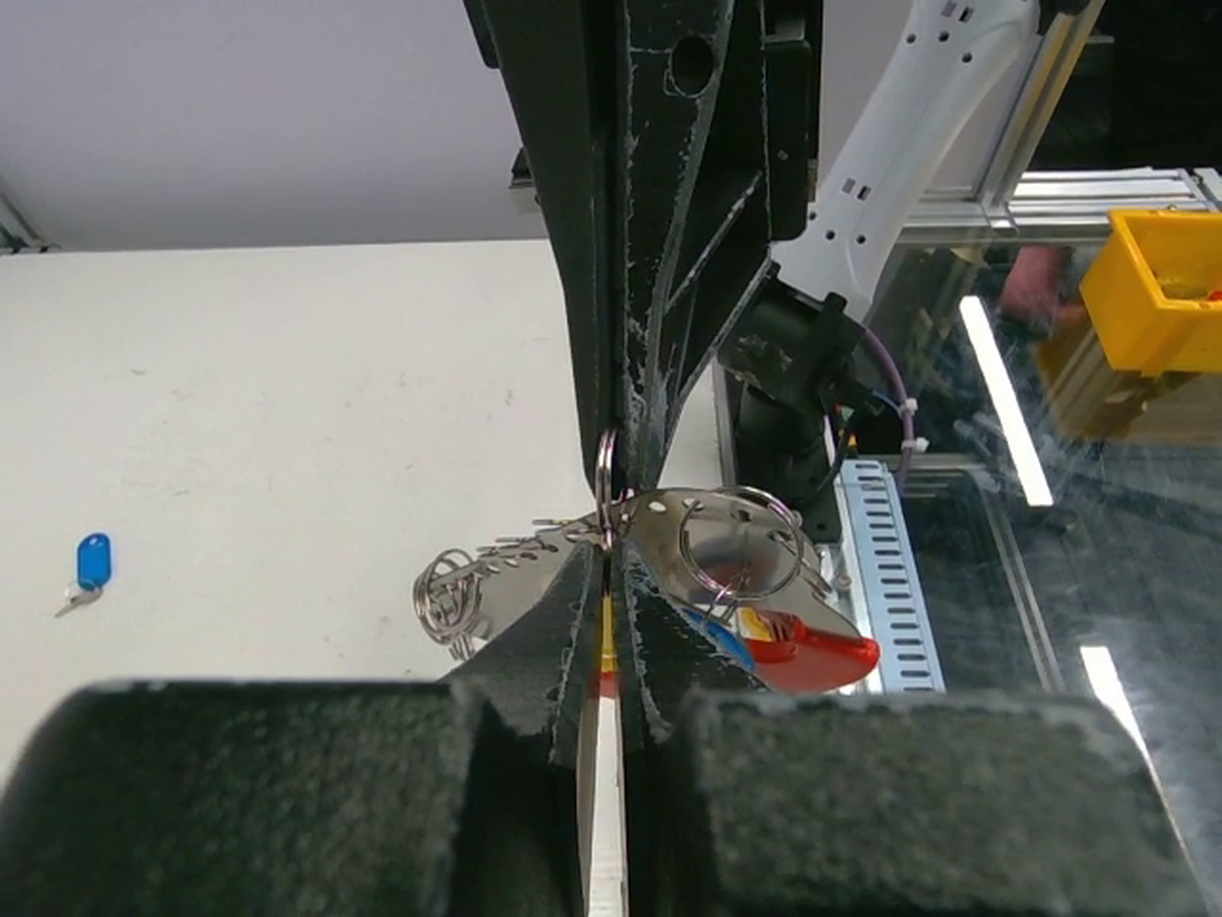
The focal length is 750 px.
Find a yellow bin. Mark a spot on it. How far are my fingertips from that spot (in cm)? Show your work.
Where the fingertips would meet: pixel (612, 557), depth ≈ 14.9 cm
Yellow bin: pixel (1152, 281), depth ≈ 55.9 cm
Ahead = object depth - fingertip depth = 55.9 - 14.9 = 41.0 cm
Right of the fingertips ≈ 40.8 cm
Down from the fingertips ≈ -15.7 cm
Distance = sqrt(ahead^2 + right^2 + down^2) = sqrt(41.0^2 + 40.8^2 + (-15.7)^2) = 59.9 cm
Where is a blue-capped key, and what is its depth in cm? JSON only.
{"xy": [96, 549], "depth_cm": 53.6}
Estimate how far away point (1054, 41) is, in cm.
61.6
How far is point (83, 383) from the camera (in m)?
0.639
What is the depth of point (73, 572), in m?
0.533
